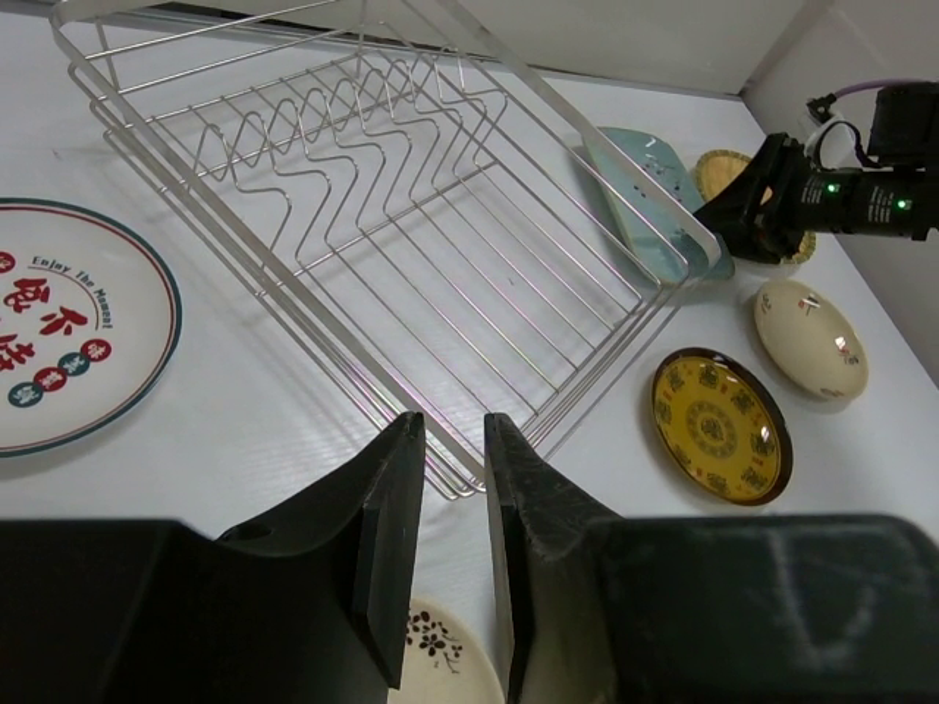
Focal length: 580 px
The Euclidean distance from the gripper fingertips to the white plate @ (90, 297) is 34cm.
